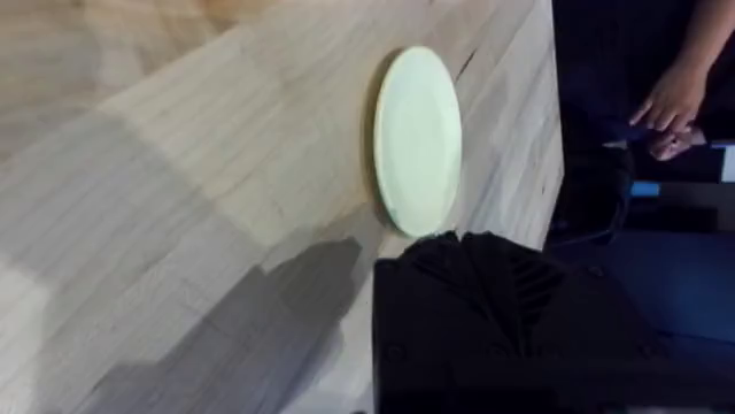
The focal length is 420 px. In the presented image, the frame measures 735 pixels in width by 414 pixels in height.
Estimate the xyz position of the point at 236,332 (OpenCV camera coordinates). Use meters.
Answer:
(-0.048, 0.046, 0.158)

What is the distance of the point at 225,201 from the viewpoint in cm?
15.0

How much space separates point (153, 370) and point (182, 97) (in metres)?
0.09

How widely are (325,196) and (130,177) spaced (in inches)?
3.50

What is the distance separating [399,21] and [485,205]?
202 millimetres

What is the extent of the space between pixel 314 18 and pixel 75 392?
0.16 meters

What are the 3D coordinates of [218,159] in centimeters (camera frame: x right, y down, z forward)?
(-5.1, -1.8, 14.6)

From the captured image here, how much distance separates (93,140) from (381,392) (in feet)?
0.34

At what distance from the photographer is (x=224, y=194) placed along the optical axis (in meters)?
0.15

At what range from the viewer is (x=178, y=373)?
13.9 cm

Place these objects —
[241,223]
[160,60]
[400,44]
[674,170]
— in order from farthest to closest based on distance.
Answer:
[674,170] > [400,44] > [241,223] > [160,60]

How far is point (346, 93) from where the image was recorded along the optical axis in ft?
0.67

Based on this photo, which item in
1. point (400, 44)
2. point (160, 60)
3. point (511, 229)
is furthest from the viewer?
point (511, 229)

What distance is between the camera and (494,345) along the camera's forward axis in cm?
12.7

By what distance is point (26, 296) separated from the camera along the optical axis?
4.06 inches

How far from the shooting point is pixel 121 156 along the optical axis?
0.12 m

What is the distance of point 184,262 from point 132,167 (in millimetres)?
35

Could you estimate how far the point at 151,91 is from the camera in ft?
0.41

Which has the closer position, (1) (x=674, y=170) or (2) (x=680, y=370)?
(2) (x=680, y=370)

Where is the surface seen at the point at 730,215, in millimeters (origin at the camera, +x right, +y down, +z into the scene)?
(1734, 21, 1976)

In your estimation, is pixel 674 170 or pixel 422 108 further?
pixel 674 170

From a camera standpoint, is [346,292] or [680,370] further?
[346,292]

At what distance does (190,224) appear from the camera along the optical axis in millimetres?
139
